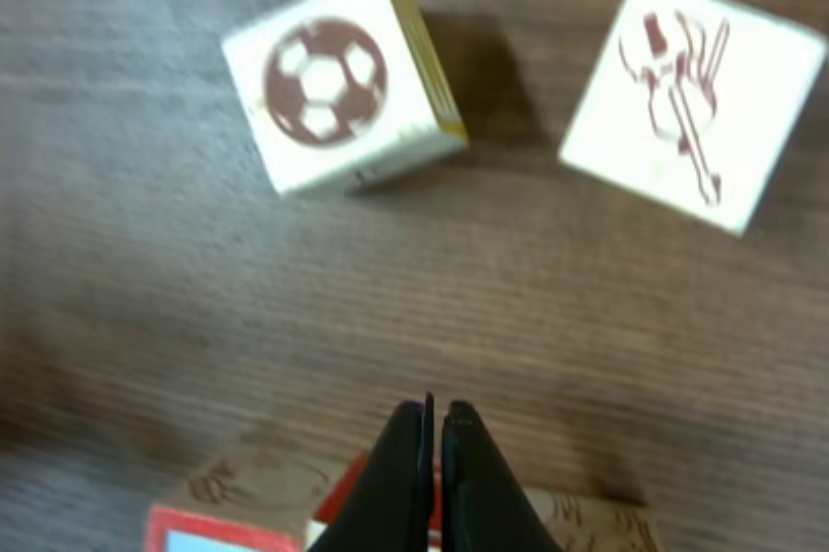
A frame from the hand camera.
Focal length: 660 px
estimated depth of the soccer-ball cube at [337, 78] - 10.7 cm
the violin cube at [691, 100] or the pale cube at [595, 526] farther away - the pale cube
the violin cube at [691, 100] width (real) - 2.9 cm
